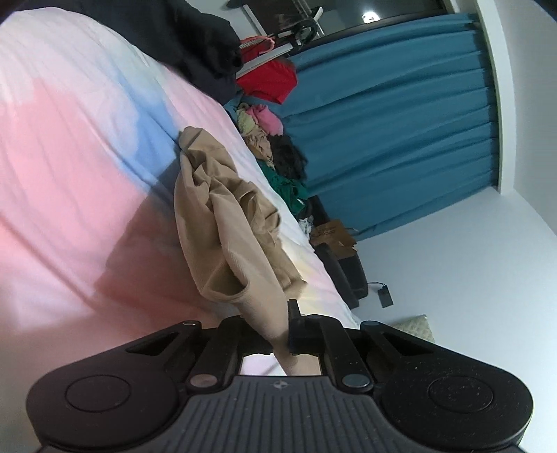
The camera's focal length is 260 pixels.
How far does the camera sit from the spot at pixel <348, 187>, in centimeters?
approx. 193.4 centimeters

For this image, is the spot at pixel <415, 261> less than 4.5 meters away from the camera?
yep

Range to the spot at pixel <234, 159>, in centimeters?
approx. 55.7 centimeters

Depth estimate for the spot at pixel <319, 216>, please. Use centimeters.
approx. 202.7 centimeters

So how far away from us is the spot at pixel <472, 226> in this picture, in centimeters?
approx. 180.4 centimeters

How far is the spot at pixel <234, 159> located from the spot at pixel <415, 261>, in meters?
approx. 1.848 meters

